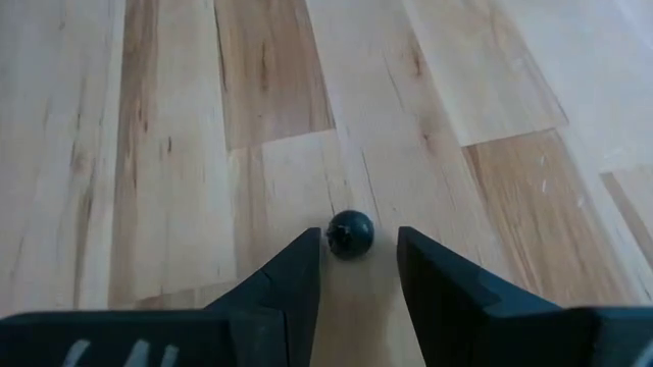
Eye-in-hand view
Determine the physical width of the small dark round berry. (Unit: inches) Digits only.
0.6
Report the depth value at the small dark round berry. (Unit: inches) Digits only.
4.2
